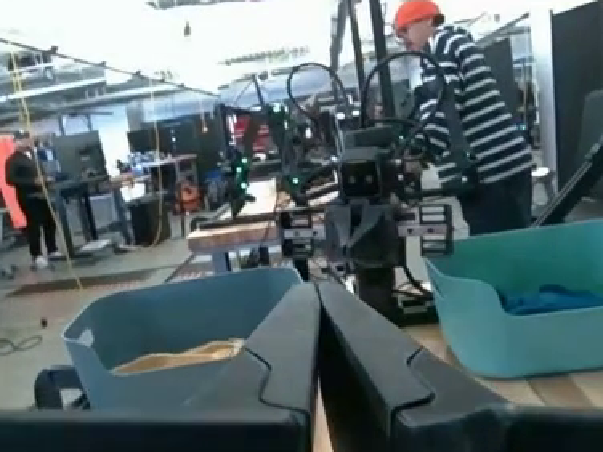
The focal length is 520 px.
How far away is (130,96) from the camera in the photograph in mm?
5514

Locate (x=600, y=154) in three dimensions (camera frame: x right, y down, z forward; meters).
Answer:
(0.388, -0.093, 0.692)

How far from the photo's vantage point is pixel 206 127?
5.495 m

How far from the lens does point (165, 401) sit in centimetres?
54.7

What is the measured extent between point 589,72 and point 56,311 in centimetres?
429.6

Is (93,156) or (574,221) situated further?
(93,156)

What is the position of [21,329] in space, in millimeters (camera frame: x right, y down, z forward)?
(-2132, 787, 3830)

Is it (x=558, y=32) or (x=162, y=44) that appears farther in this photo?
(x=162, y=44)

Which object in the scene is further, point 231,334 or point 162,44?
point 162,44

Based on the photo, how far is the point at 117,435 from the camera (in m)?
0.034

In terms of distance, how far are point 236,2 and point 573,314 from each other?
5.318 meters

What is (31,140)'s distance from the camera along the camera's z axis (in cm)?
481.3

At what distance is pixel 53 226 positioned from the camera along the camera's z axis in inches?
203.45

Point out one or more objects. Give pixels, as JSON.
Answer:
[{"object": "cap", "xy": [414, 10]}]

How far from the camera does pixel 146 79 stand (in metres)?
5.517

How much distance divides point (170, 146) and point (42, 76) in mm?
1491

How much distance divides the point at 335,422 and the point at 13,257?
237.80 inches

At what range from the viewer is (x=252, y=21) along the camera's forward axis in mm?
5268
